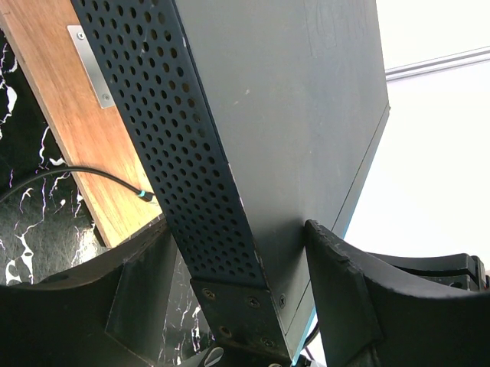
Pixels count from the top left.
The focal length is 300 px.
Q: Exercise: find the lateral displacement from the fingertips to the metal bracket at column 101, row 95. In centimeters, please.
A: 18.6 centimetres left.
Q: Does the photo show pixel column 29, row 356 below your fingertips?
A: Yes.
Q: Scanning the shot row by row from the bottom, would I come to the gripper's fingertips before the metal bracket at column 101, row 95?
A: Yes.
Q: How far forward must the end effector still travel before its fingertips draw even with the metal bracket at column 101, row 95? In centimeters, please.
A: 25.4 centimetres.
